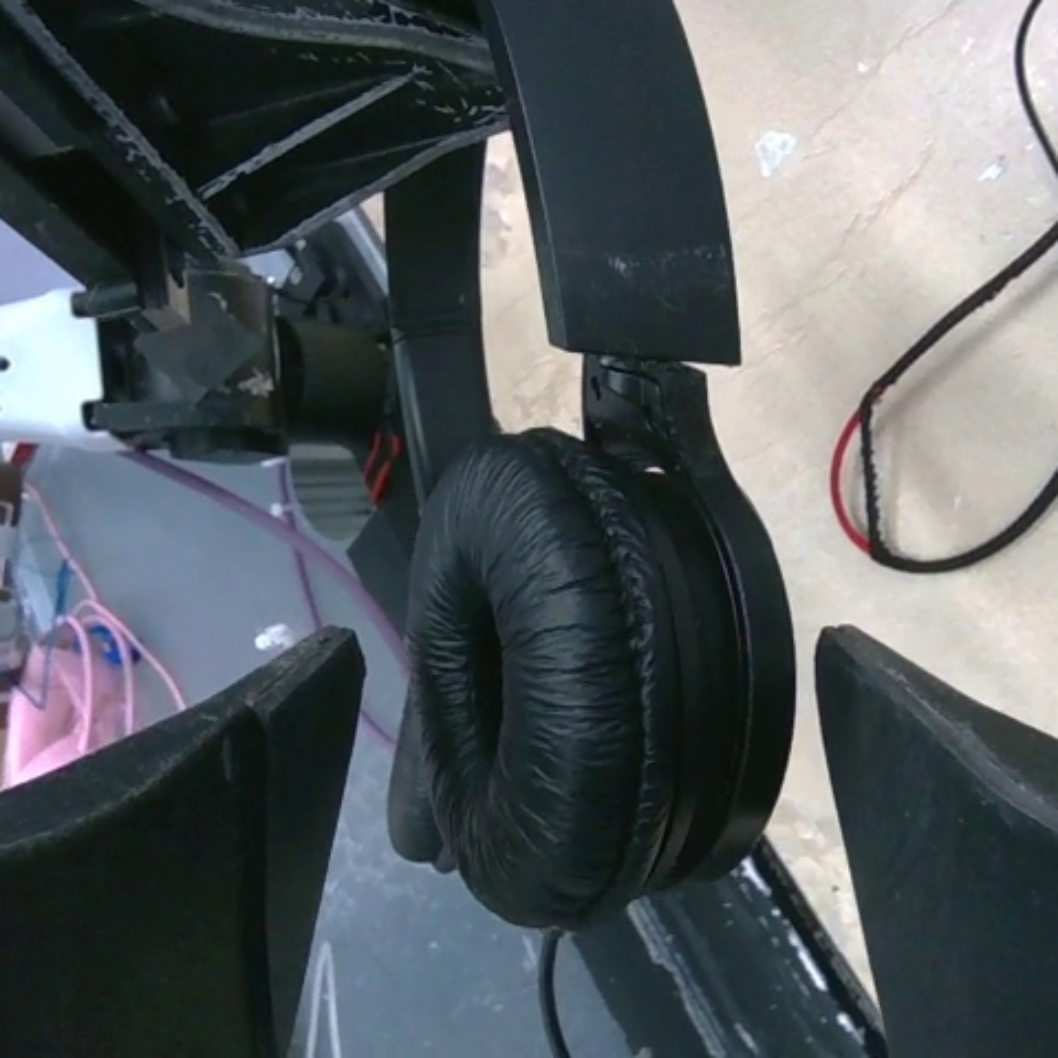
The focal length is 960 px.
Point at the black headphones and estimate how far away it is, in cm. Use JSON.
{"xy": [596, 732], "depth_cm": 11.2}
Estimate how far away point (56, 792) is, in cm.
8.2
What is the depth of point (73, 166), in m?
0.175
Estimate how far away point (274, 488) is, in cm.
59.1
